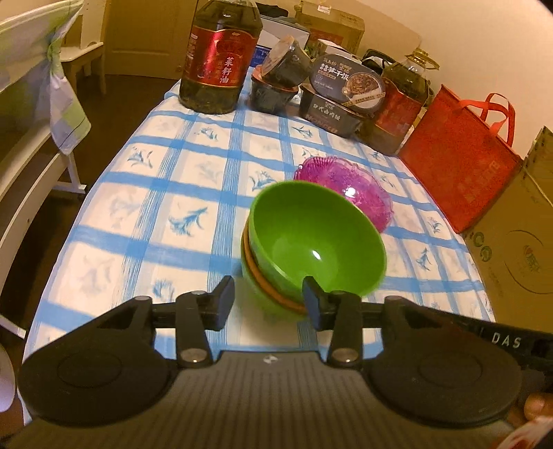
front-most of pixel column 448, row 50, pixel column 245, row 124 ... pixel column 245, row 124
pixel column 464, row 309 camera distance (centimetres) ... 39
farther from lens, pixel column 437, row 322 or pixel column 170, row 74 ... pixel column 170, row 74
depth of pixel column 138, row 376 (centimetres) ... 5
pixel column 330, row 22 depth estimate (centimetres) ... 119
